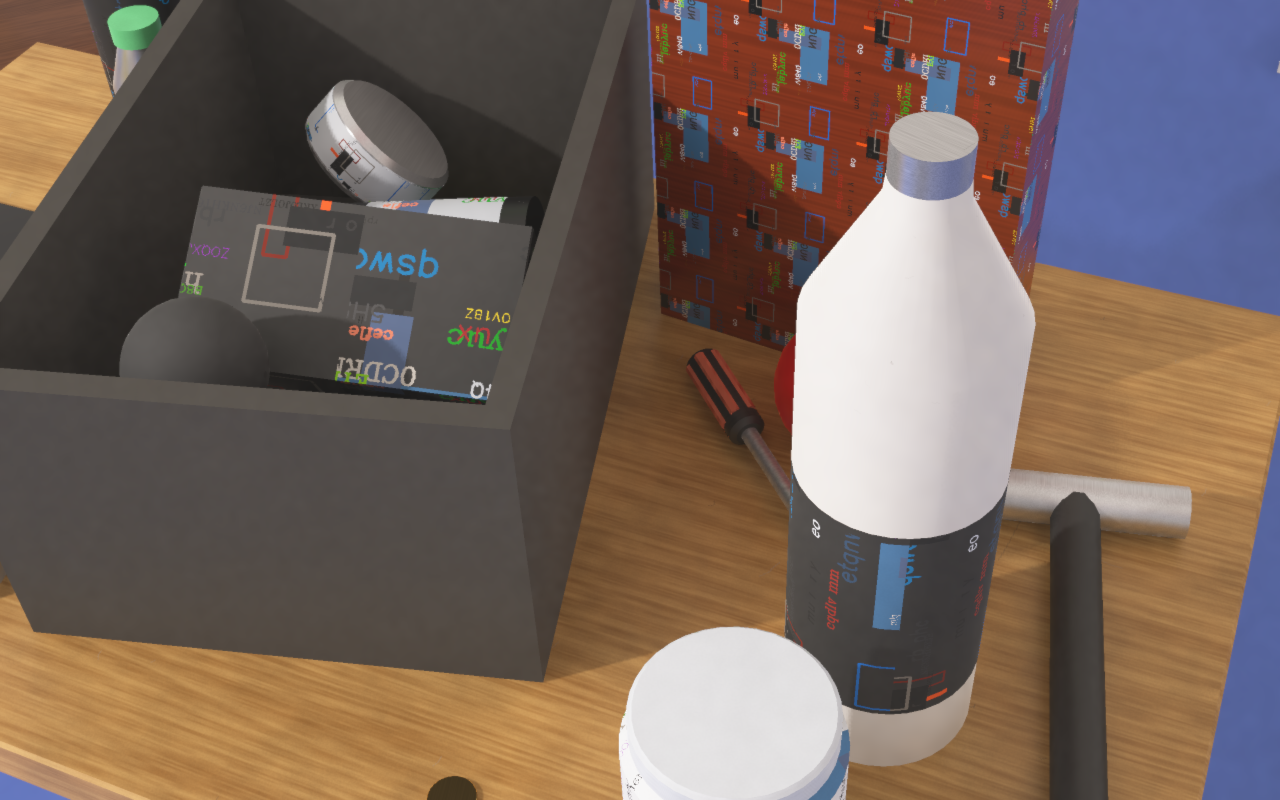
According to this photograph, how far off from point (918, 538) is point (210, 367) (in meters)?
0.318

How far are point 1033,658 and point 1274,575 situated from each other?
124.0 cm

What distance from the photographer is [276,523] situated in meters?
0.716

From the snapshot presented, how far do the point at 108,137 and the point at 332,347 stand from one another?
17.0 cm

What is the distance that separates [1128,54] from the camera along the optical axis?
2.699m

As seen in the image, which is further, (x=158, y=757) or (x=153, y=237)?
(x=153, y=237)

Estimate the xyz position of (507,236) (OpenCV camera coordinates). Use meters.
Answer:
(-0.064, -0.080, 0.782)

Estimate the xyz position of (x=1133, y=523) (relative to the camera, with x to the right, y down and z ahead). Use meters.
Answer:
(0.248, 0.062, 0.808)

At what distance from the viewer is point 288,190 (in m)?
1.059

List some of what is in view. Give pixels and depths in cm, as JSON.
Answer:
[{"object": "hammer", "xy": [1082, 602], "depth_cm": 76.0}, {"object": "box", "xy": [362, 291], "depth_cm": 77.8}]

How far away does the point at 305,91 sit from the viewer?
1002mm

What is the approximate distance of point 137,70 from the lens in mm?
864

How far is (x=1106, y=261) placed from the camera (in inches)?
90.74

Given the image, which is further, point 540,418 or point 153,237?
point 153,237

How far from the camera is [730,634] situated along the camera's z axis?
2.069 feet

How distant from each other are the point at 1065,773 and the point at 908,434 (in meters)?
0.205

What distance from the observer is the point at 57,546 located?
75.2cm

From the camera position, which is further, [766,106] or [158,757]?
[766,106]
